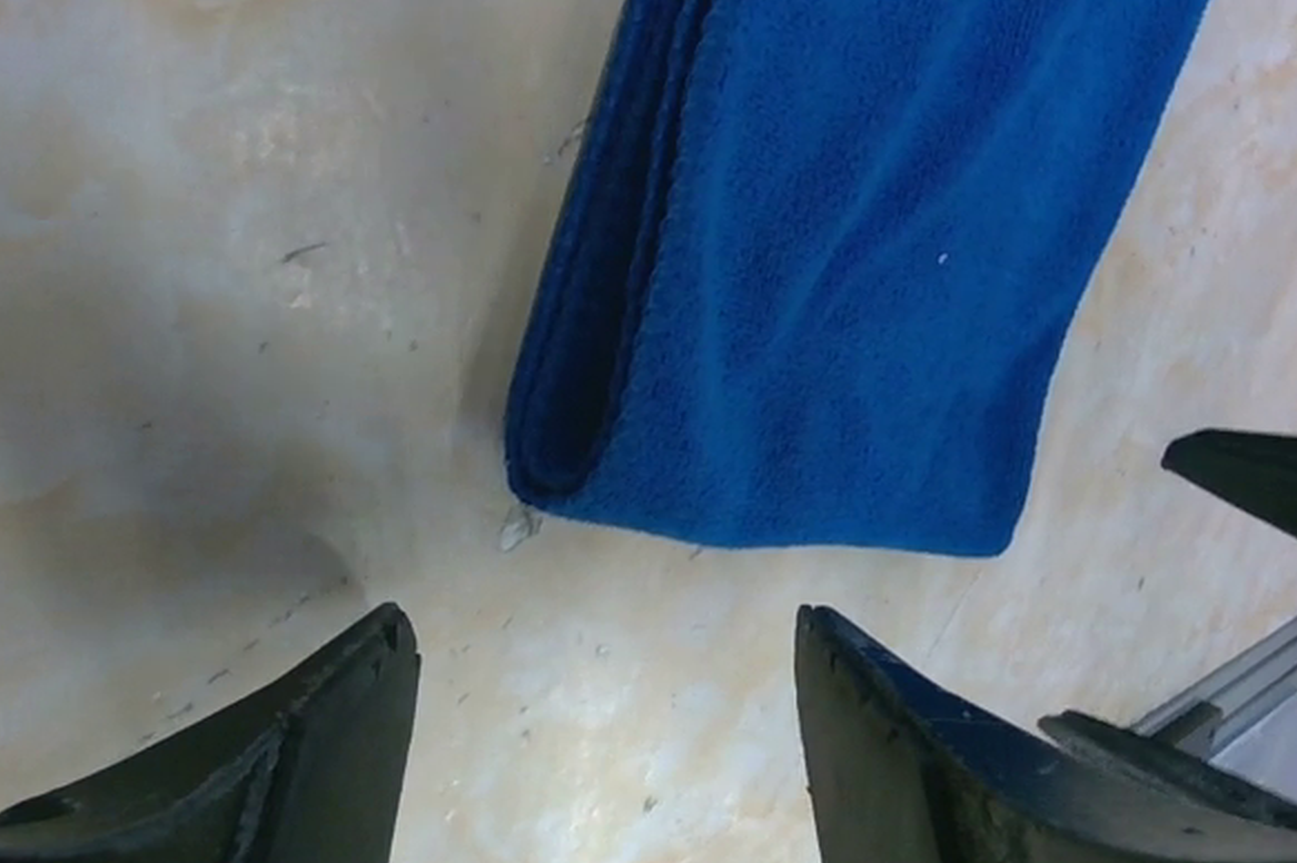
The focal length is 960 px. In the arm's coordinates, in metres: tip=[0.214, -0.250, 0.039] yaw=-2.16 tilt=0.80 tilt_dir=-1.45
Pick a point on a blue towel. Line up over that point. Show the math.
Blue towel: at (873, 132)
Going straight down, the gripper lands at: (503, 566)
Offset right in the image ≈ 0.071 m
Offset up in the image ≈ 0.072 m
Image right, in the arm's axes = (cos(yaw), sin(yaw)) = (cos(-2.16), sin(-2.16)) = (-0.556, -0.831)
Image up, in the arm's axes = (-sin(yaw), cos(yaw)) = (0.831, -0.556)
Move = offset right · image right + offset up · image up = 0.071 · (-0.556, -0.831) + 0.072 · (0.831, -0.556) = (0.020, -0.099) m
New position = tip + move = (0.214, -0.250) + (0.020, -0.099) = (0.234, -0.349) m
Distance to move = √(0.020² + (-0.099)²) = 0.101 m
Lined up before moving (within 0.02 m)? 0.101 ≥ 0.02, so no
